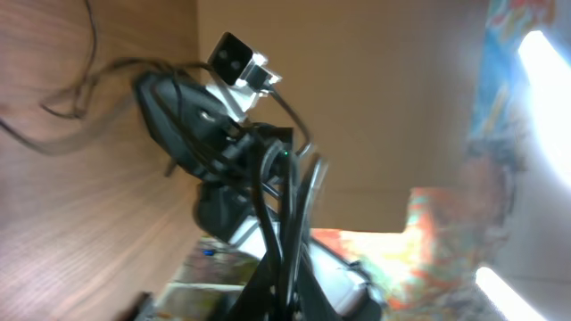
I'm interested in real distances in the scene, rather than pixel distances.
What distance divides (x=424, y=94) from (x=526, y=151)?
1.84 metres

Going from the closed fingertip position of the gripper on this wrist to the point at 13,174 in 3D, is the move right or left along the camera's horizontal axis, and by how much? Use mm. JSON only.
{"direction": "left", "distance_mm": 296}

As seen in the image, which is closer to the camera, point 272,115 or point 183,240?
point 183,240

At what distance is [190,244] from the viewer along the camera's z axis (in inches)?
31.99

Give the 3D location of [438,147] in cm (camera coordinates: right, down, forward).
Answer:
(42.4, -3.8, 80.1)

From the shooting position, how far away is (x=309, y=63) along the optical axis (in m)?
0.80

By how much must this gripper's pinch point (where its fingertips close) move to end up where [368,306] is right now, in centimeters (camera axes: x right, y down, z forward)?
(10.0, 14.1, 25.2)

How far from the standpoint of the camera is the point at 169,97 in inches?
8.93

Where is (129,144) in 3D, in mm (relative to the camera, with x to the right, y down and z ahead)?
(-281, -31, 517)

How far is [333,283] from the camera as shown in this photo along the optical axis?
14.40 inches

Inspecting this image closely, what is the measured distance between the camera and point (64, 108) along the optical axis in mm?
376

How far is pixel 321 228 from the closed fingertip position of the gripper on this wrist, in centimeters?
82.4

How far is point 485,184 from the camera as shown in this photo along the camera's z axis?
85.76 inches

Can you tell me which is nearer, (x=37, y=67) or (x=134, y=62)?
(x=37, y=67)

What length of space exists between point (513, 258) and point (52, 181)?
8.697ft

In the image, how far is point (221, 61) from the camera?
289 millimetres

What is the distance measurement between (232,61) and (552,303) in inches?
97.58

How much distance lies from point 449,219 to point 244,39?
219.7cm

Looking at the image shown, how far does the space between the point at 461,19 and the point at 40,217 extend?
937 millimetres

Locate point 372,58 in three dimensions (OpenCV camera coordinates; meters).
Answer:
(0.230, -0.274, 0.769)

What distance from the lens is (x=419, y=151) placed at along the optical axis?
0.81 m

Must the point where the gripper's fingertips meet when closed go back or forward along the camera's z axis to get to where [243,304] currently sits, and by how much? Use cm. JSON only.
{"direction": "back", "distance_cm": 3.6}

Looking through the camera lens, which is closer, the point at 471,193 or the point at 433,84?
the point at 433,84

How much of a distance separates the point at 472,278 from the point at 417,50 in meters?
2.35

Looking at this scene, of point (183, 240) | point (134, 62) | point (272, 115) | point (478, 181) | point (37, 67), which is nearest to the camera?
point (37, 67)

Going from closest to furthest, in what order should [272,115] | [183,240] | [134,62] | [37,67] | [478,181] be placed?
[37,67], [134,62], [183,240], [272,115], [478,181]

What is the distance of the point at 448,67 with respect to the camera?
2.473 feet
